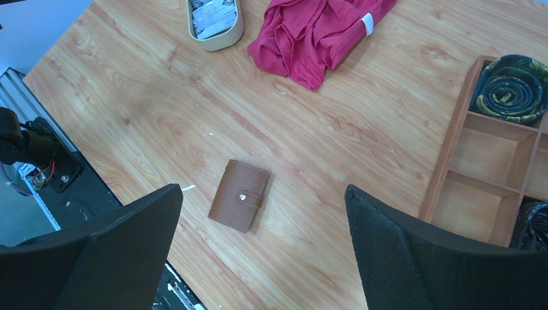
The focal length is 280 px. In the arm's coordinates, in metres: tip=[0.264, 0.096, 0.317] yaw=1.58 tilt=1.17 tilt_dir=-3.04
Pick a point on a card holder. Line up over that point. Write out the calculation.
Card holder: pixel (236, 203)
Going straight down, the gripper lands at: (310, 221)
Gap right in the image ≈ -0.115 m
Gap up in the image ≈ 0.028 m
Image right, in the arm's axes = (cos(yaw), sin(yaw)) = (cos(1.58), sin(1.58)) = (-0.009, 1.000)
Image up, in the arm's axes = (-sin(yaw), cos(yaw)) = (-1.000, -0.009)
Move = gap right × image right + gap up × image up = -0.115 × (-0.009, 1.000) + 0.028 × (-1.000, -0.009) = (-0.027, -0.115) m
Target = tip + move = (0.264, 0.096) + (-0.027, -0.115) = (0.237, -0.019) m
Length of the move = √((-0.027)² + (-0.115)²) = 0.118 m
Already lined up (within 0.02 m)? 0.118 ≥ 0.02, so no
